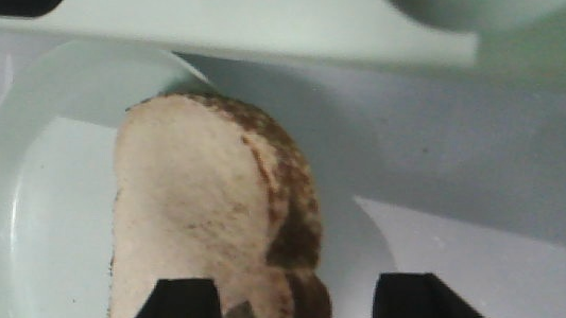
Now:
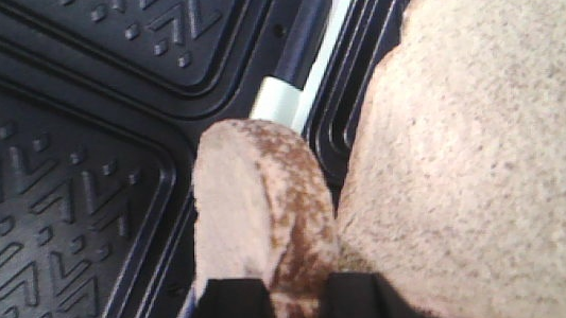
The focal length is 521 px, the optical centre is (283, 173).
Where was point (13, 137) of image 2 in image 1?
out of view
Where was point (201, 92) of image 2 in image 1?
out of view
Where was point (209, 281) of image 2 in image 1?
on the gripper
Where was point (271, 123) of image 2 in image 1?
moved
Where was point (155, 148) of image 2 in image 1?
out of view
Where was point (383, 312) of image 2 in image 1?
on the gripper
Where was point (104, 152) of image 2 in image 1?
out of view
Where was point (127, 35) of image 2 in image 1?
out of view
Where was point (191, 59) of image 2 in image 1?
out of view
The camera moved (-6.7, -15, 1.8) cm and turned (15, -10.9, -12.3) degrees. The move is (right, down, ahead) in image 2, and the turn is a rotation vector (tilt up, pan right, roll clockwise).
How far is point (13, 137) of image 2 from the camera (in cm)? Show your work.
In image 1: out of view, so can't triangulate
Estimated depth ≈ 19.5 cm
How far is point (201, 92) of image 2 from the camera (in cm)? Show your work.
In image 1: out of view, so can't triangulate
Estimated depth ≈ 23.3 cm
